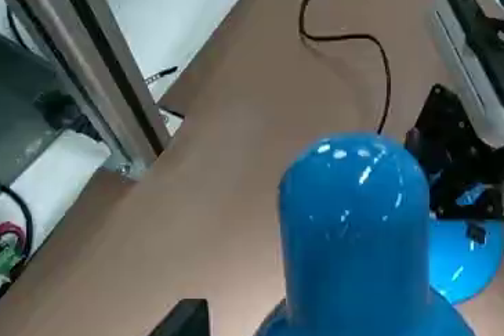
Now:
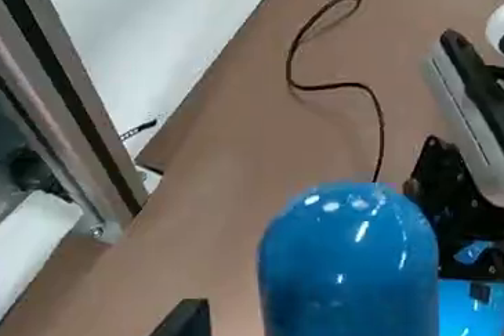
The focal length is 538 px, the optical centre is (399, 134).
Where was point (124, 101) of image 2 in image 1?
[149, 47]
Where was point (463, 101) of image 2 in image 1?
[463, 51]
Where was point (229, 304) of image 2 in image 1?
[250, 237]
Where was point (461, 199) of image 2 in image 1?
[461, 146]
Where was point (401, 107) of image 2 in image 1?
[409, 58]
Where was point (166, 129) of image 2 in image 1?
[186, 75]
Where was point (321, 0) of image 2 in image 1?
out of view
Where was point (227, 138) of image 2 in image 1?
[243, 85]
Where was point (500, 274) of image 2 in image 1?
[497, 213]
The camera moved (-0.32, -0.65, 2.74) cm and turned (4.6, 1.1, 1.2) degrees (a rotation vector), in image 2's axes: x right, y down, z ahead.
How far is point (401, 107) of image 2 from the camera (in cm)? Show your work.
Match in image 1: (409, 58)
Lens distortion: small
With the camera's turn undone = (409, 58) rotated by (-4.6, -1.1, -1.2) degrees = (397, 102)
Shift in y = 102 - 107 = -5 px, too small to triangulate
Estimated depth: about 58.1 cm
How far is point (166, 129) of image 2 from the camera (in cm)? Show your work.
Match in image 1: (186, 75)
Lens distortion: small
With the camera's turn undone = (186, 75) rotated by (-4.6, -1.1, -1.2) degrees = (174, 123)
Shift in x = 174 - 166 = 8 px, too small to triangulate
Estimated depth: about 52.8 cm
